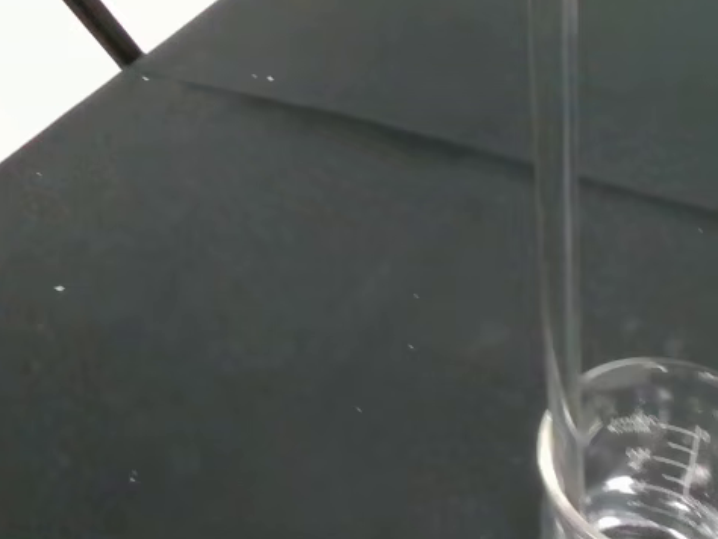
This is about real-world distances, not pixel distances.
The point at [606, 377] and the point at [277, 456] sit about 16.1 cm from each other.
In this image, the depth of the point at [367, 412] is roughly 39.2 cm.
Measured in 3D, the distance from the point at [509, 376] to the point at [371, 182] is 15.6 cm.
The point at [411, 518] and the point at [324, 14] are 40.6 cm apart.
